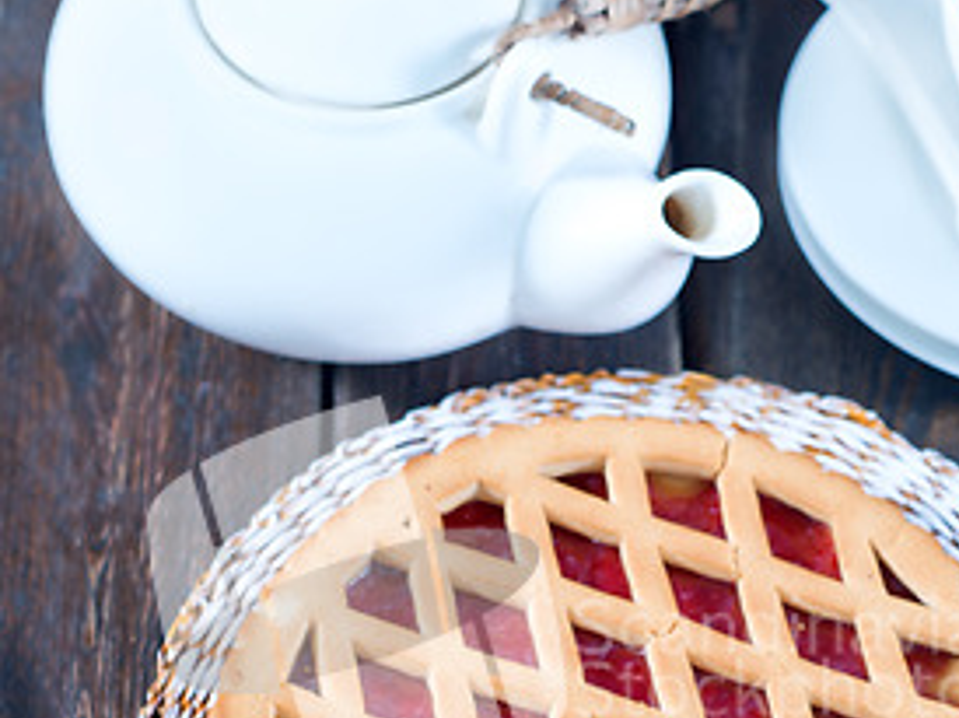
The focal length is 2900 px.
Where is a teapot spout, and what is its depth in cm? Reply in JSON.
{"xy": [624, 246], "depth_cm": 83.2}
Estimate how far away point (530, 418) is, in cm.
87.9
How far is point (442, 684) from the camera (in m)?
0.833
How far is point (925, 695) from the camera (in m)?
0.846
